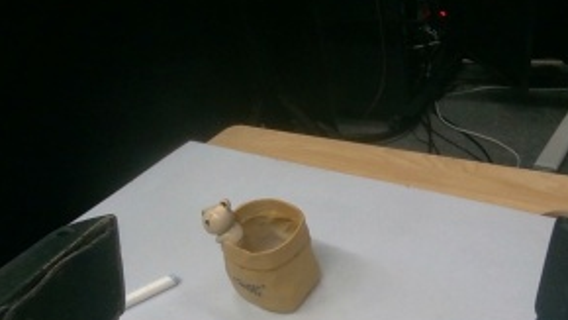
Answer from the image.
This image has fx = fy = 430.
Prompt: Tallying items from right to left across the image, does the white pen at pixel <169, 281> get tallied before the tan pouch-shaped cup at pixel <273, 267>?
Response: no

Prompt: If the arm carries something sideways from the white pen at pixel <169, 281> to the tan pouch-shaped cup at pixel <273, 267>, which direction does it move across the picture, left or right?
Response: right

